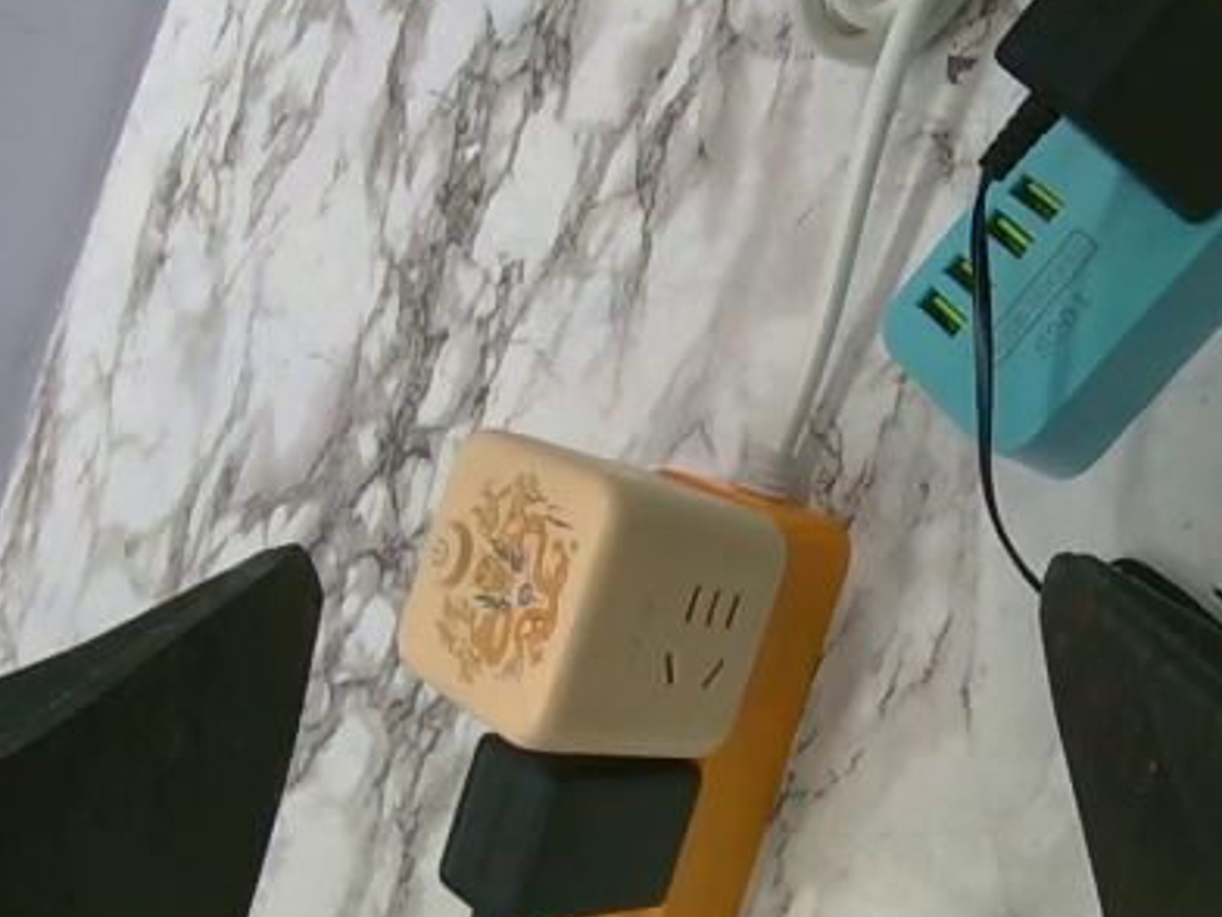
### If each object's y is its pixel distance from the top edge of the image, which is farther from zero, the cream cube socket or the black adapter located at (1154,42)?
the cream cube socket

### Pushing the black adapter away from the cream cube socket: right or left, camera view?
right

### With x increasing rightward, is the step dx from the teal power strip to the image centre positive?
no

### If the cream cube socket were turned to face the teal power strip, would it be facing to the left or right in the photo?
right

### In top-left-origin pixel coordinates, would checking whether the y of the teal power strip is below the y of the black adapter numerically return true?
no

